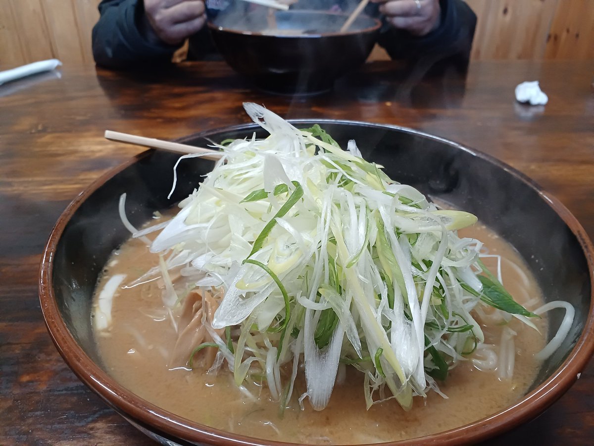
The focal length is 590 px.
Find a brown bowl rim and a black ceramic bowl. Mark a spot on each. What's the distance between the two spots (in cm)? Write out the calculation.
Brown bowl rim: pixel (301, 35), depth ~ 72.2 cm
Black ceramic bowl: pixel (294, 50), depth ~ 73.2 cm
Gap in the image plane ~ 1.8 cm
Depth gap = 73.2 - 72.2 = 1.0 cm
Straight-line distance = sqrt(gap in the image plane**2 + depth gap**2) = sqrt(1.8**2 + 1.0**2) = 2.1 cm
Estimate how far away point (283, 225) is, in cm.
42.2
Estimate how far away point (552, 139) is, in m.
0.738
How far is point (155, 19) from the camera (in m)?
0.871
